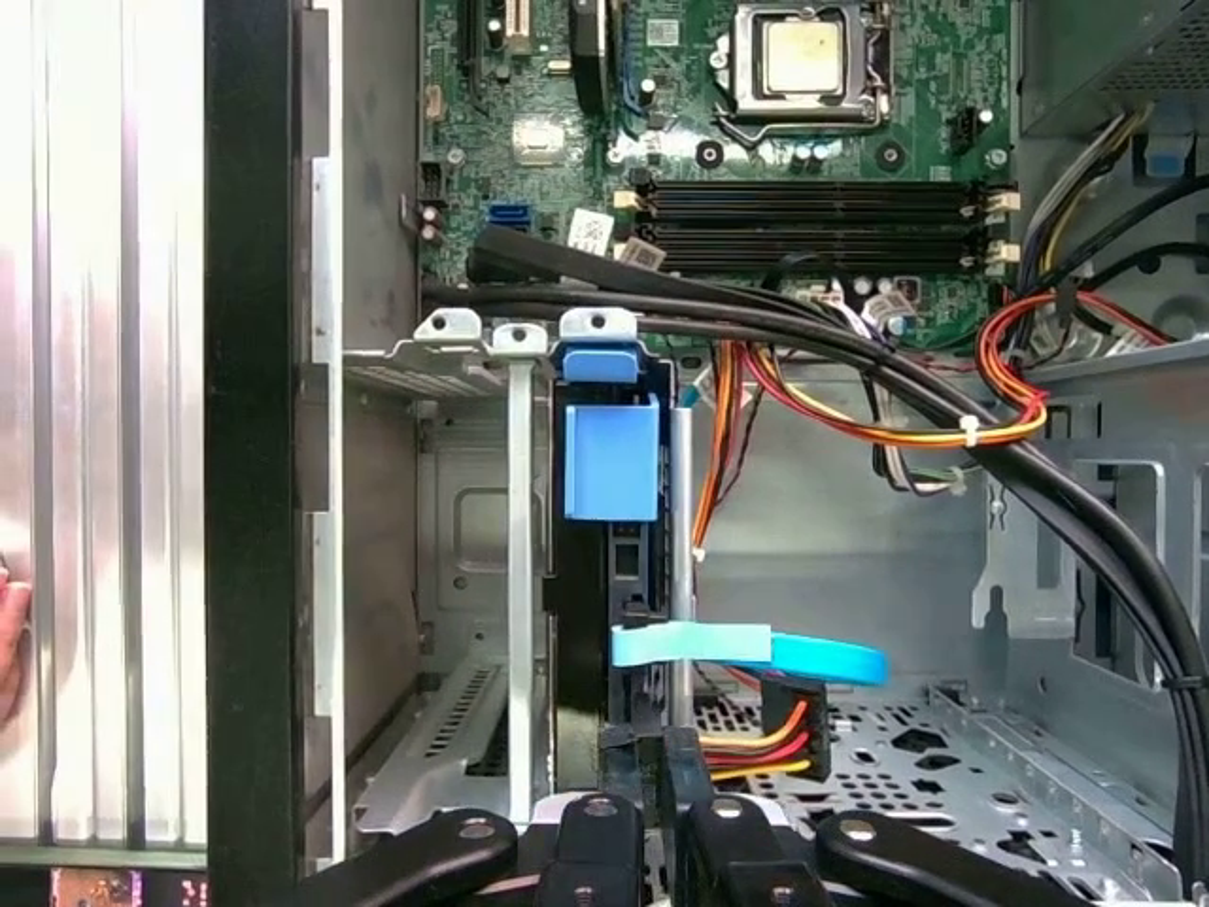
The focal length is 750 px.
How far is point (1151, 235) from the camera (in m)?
0.315
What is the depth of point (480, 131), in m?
0.308
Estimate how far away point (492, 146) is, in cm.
30.8
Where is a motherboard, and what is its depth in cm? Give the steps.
Pixel: (711, 140)
Opposite edges: (422, 174), (1009, 174)
Apparent span = 1009 - 422 = 587 px
Physical span: about 24.2 cm
Distance = focal length * physical span / apparent span = 750 * 24.2 / 587 = 30.9 cm
